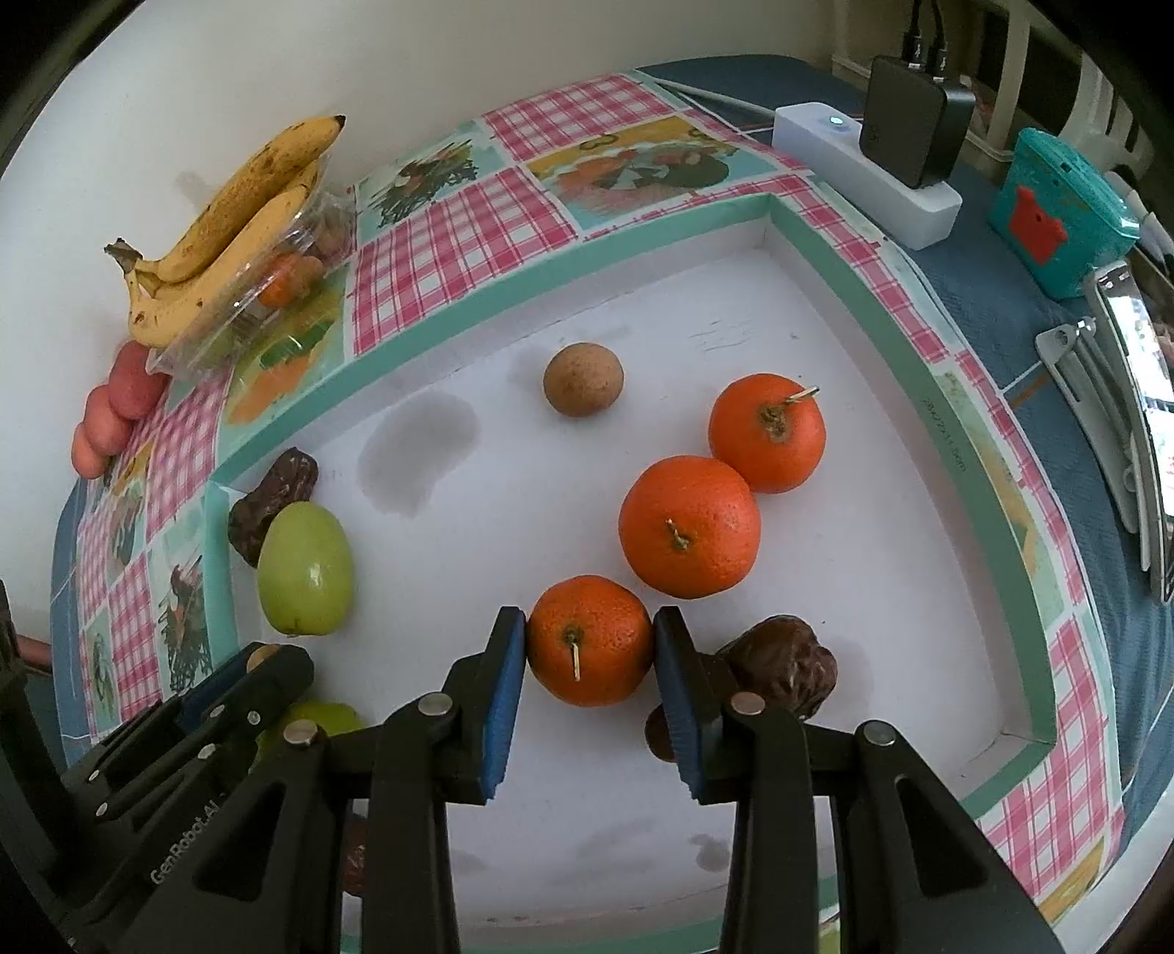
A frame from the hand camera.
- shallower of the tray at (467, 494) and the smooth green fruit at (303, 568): smooth green fruit
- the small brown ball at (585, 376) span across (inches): 1.1
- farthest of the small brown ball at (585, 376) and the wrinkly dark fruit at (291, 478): wrinkly dark fruit
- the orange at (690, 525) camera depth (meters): 0.107
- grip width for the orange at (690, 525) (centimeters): 3.8
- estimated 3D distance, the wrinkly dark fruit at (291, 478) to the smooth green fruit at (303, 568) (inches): 2.1
